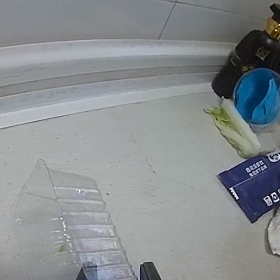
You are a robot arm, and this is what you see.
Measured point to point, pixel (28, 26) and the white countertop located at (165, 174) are 169 millimetres apart.
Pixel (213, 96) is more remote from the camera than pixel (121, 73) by 110 millimetres.
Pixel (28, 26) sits 237 millimetres from the camera.
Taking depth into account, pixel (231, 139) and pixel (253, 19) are 188 millimetres apart.
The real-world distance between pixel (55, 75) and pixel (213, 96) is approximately 236 millimetres.
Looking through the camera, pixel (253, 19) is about 428 millimetres away.
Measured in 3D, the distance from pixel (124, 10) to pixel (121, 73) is 67 millimetres.
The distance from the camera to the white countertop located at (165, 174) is 294 millimetres.
